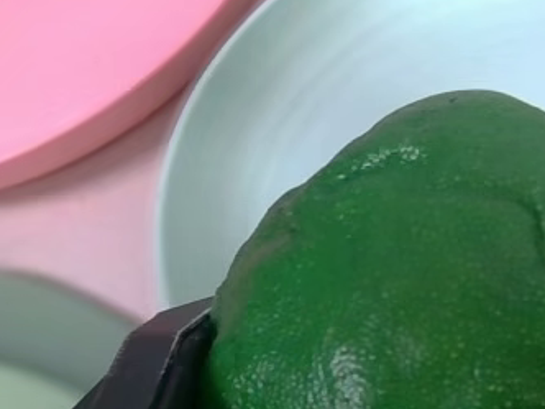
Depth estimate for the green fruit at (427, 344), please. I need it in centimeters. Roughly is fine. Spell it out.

six centimetres

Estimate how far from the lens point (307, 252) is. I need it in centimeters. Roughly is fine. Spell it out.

seven centimetres

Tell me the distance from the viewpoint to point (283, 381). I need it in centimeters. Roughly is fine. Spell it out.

seven centimetres

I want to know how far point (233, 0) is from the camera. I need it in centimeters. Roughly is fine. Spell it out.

twenty-one centimetres

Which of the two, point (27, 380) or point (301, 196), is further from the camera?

point (27, 380)

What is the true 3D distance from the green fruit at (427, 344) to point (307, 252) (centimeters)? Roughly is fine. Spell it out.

two centimetres

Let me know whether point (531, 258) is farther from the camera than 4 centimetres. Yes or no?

yes

